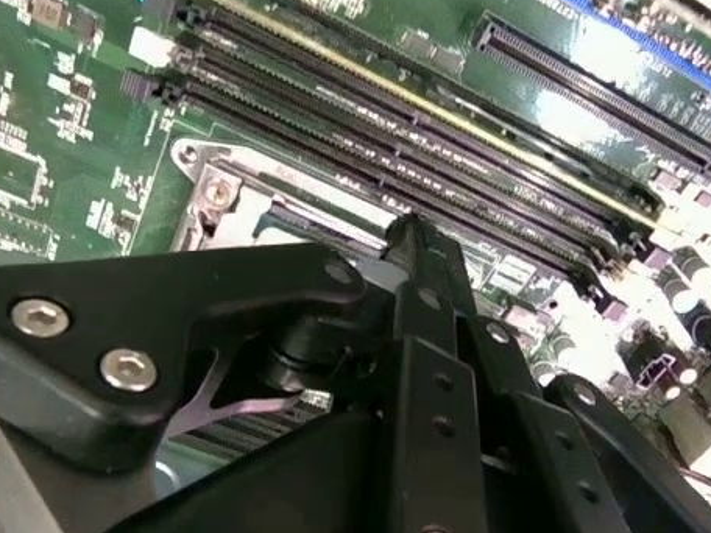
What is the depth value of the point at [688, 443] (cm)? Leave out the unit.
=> 21
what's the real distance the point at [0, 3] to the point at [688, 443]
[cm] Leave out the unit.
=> 25
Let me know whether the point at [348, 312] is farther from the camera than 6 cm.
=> yes
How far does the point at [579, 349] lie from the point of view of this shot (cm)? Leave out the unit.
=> 22
